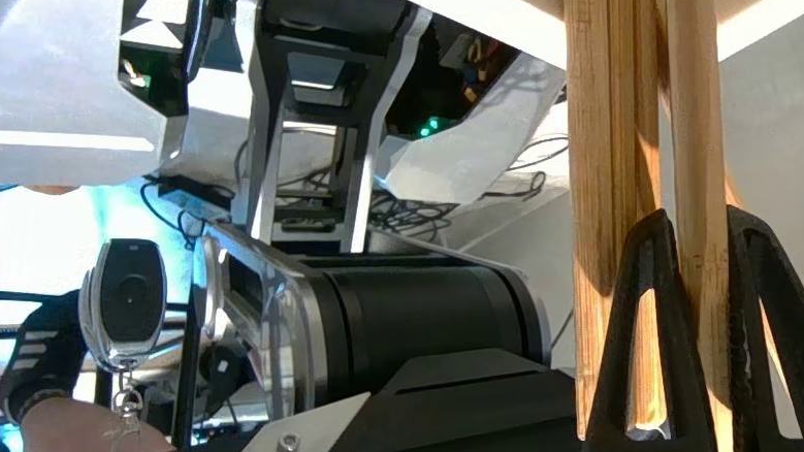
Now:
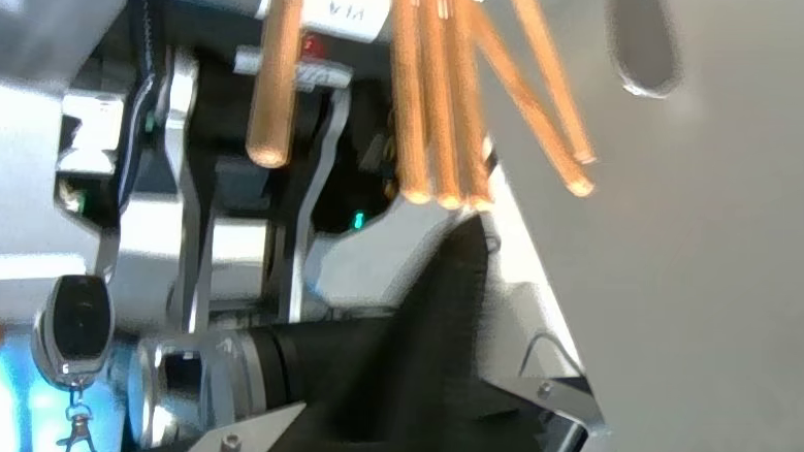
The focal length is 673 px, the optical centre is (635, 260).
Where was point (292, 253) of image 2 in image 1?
[363, 155]
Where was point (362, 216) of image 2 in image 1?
[438, 118]
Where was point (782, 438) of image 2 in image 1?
out of view
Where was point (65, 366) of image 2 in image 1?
[113, 349]
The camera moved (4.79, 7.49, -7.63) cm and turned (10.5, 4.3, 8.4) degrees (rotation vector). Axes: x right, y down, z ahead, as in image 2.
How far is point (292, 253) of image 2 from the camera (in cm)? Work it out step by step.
Same point in image 1: (363, 155)
Lens distortion: small
Corrected for the turn = (363, 155) rotated by (-10.5, -4.3, -8.4) degrees = (301, 323)
Disparity in y = 323 - 253 = 70 px
Pixels from centre = 323 - 260 = 63 px
Depth = (focal length * move down - pixels from centre * move ahead) / disparity = (673 * 7.49 - 63 * (-7.63)) / 70 = (5040.77 - (-480.69)) / 70 = 5521.46 / 70 = 78.9 cm
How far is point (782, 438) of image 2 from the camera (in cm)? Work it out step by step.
Same point in image 1: out of view, so can't triangulate
Depth by eye: about 18.8 cm
